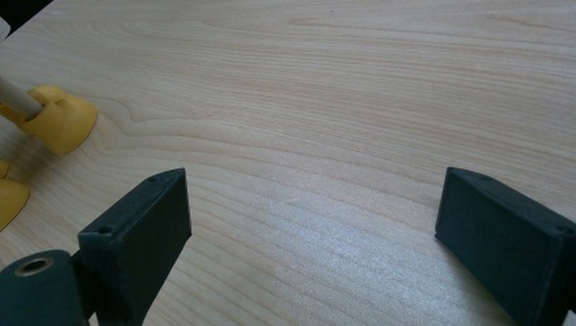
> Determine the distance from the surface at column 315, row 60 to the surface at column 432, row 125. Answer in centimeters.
7.8
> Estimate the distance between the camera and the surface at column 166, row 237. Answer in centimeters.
7.9
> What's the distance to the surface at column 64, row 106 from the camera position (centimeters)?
20.4
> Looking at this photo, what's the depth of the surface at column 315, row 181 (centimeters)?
12.9
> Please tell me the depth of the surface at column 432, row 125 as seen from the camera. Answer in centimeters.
12.4
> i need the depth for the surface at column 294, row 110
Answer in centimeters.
15.6
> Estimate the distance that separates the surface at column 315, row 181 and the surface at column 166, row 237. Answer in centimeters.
6.8
